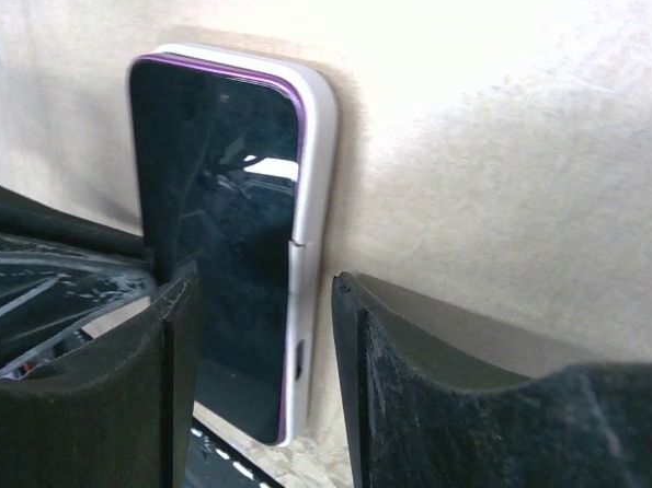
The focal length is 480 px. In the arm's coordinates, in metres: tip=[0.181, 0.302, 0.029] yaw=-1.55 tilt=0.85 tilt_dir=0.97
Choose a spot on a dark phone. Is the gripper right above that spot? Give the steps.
Dark phone: pixel (214, 115)
Spot straight below the gripper: (271, 279)
Gap right in the picture ≈ -0.020 m
Gap up in the picture ≈ 0.049 m
Picture right, in the arm's axes = (cos(yaw), sin(yaw)) = (cos(-1.55), sin(-1.55)) = (0.021, -1.000)
Picture up, in the arm's axes = (-sin(yaw), cos(yaw)) = (1.000, 0.021)
Move = gap right × picture right + gap up × picture up = -0.020 × (0.021, -1.000) + 0.049 × (1.000, 0.021) = (0.049, 0.021) m
Goal = tip + move = (0.181, 0.302) + (0.049, 0.021) = (0.230, 0.323) m
Length of the move = √(0.049² + 0.021²) = 0.053 m
Lined up (within 0.02 m)? 0.053 ≥ 0.02, so no
